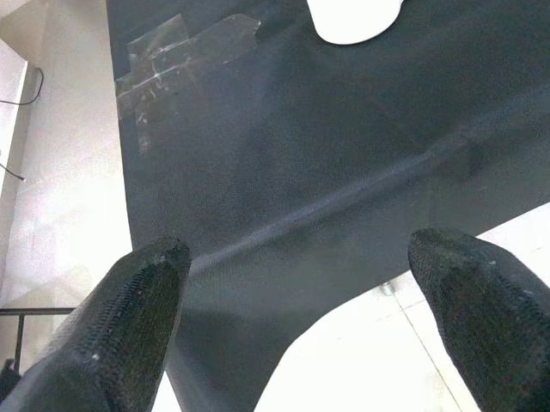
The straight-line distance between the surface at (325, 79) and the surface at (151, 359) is 0.205 m.
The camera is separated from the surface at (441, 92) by 0.199 m.
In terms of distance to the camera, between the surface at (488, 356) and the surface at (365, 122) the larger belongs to the surface at (365, 122).
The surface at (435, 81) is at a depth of 0.203 m.
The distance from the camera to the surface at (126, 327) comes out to 0.064 m.
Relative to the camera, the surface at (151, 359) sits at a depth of 0.072 m.
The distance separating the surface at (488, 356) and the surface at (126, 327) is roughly 0.069 m.
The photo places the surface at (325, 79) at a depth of 0.232 m.
